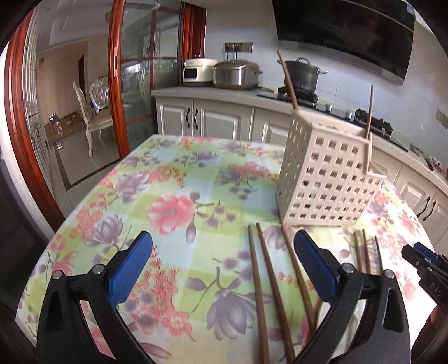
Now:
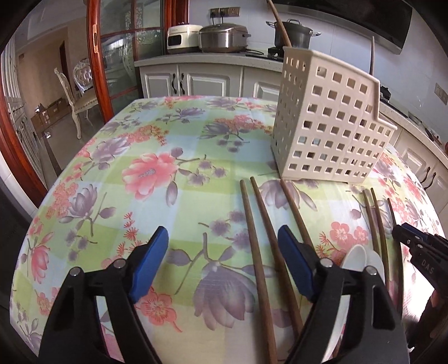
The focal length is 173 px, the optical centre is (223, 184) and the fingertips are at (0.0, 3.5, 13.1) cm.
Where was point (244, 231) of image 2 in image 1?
[249, 267]
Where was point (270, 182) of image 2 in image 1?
[273, 227]
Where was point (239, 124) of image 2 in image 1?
[249, 171]
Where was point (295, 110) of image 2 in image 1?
[296, 170]
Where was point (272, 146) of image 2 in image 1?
[276, 195]
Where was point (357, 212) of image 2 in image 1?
[347, 252]
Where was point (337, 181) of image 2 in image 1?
[330, 225]
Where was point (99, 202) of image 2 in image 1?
[125, 233]
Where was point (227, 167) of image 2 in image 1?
[237, 212]
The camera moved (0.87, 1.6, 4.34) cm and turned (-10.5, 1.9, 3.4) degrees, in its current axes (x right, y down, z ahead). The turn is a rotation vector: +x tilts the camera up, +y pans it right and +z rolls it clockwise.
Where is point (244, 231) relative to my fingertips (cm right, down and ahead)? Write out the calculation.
Same point in image 1: (249, 267)
Lens distortion: small
Without the rotation = (249, 267) rotated by (10.5, -1.9, -3.4) degrees = (245, 229)
Disparity in y = 229 - 231 = -2 px, too small to triangulate
Estimated depth ≈ 15.5 cm
Right of the camera ≈ 2.0 cm
Down from the camera ≈ 4.4 cm
Offset = (right, down, depth) - fingertips = (2.0, 4.4, 15.5) - (0.0, 3.5, 13.1) = (2.0, 0.9, 2.4) cm
Between the fingers? no
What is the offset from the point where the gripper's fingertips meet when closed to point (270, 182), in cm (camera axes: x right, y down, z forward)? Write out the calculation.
Same point in image 1: (273, 227)
Lens distortion: too large to triangulate
Estimated depth ≈ 20.0 cm
Right of the camera ≈ 5.6 cm
Down from the camera ≈ -0.3 cm
Offset = (right, down, depth) - fingertips = (5.6, -0.3, 20.0) - (0.0, 3.5, 13.1) = (5.6, -3.8, 6.9) cm
Between the fingers? no
